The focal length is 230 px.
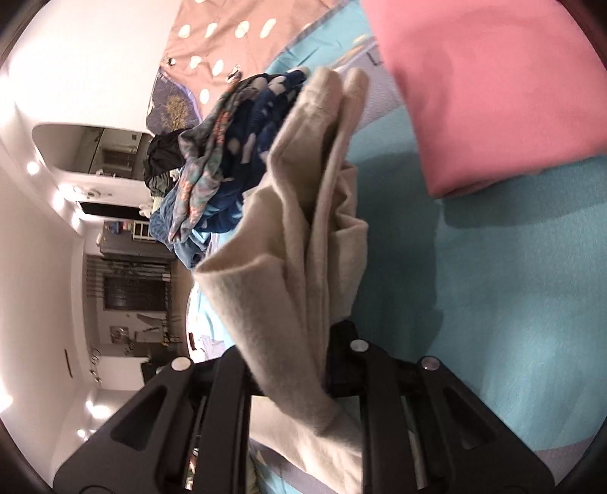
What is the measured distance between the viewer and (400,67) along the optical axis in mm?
105

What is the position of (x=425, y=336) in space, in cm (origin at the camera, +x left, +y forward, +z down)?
(-7.1, 11.6, 5.7)

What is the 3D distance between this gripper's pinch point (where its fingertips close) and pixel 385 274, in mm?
55

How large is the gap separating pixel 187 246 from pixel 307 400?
973mm

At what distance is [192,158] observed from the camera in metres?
0.222

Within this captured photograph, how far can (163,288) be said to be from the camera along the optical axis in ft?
15.130

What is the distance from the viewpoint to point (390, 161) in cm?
15.0

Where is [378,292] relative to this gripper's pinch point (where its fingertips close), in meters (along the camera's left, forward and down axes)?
(-0.047, 0.016, -0.003)

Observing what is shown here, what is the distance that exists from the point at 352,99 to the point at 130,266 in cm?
571.3

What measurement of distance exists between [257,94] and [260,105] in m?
0.025

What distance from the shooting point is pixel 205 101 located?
33.24 inches

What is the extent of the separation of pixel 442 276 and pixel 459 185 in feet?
0.168

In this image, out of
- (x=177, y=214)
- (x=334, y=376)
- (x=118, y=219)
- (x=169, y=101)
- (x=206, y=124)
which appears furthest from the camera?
(x=118, y=219)

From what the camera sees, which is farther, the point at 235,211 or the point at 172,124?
the point at 172,124

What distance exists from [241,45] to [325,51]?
0.405 metres

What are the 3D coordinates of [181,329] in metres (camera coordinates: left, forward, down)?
(2.269, 3.663, 1.641)

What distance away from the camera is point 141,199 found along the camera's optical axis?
2.758m

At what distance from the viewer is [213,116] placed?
0.821ft

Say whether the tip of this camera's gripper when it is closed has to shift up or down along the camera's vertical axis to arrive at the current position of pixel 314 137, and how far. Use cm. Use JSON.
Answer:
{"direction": "up", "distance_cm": 8.0}

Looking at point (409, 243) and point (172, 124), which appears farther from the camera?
point (172, 124)

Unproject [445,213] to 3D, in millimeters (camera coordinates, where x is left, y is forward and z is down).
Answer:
(-81, 117, -16)

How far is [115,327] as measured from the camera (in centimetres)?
365.0

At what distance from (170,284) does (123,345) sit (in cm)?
194.0

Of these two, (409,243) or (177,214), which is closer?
(409,243)

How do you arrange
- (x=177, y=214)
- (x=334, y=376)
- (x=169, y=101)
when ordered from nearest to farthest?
(x=334, y=376)
(x=177, y=214)
(x=169, y=101)

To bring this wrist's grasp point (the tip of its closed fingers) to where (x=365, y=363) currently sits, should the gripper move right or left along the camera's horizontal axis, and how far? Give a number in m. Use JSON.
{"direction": "right", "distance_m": 0.022}

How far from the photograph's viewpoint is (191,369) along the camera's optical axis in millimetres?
67
